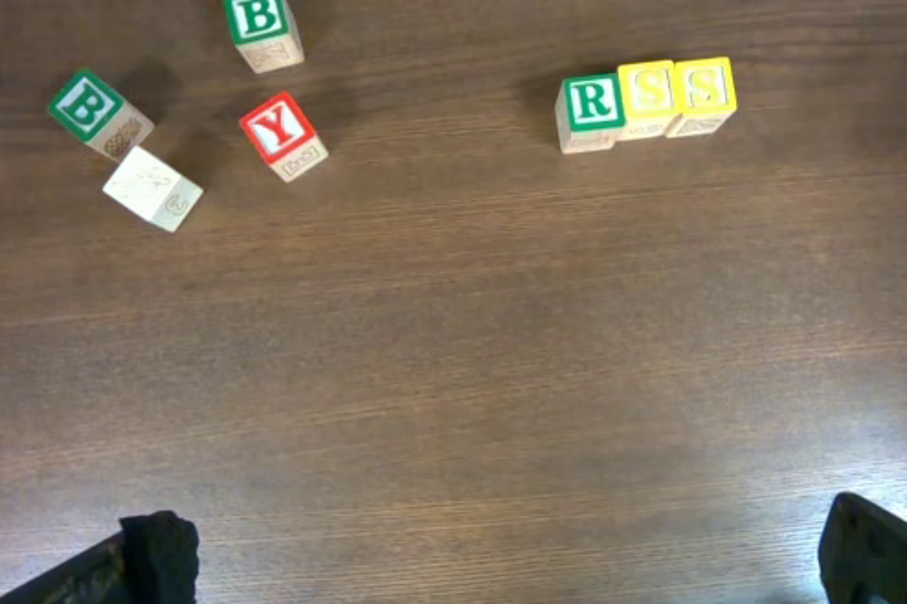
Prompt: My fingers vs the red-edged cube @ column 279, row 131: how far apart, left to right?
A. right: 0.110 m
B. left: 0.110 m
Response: B.

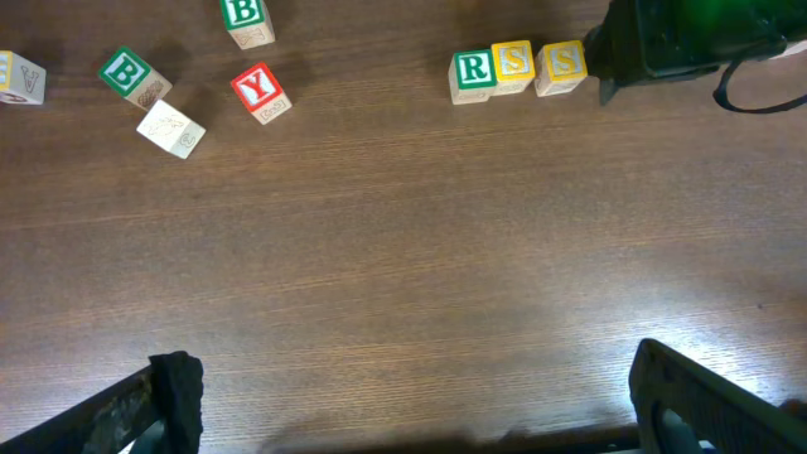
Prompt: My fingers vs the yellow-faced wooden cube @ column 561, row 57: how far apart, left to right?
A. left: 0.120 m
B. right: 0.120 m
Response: B.

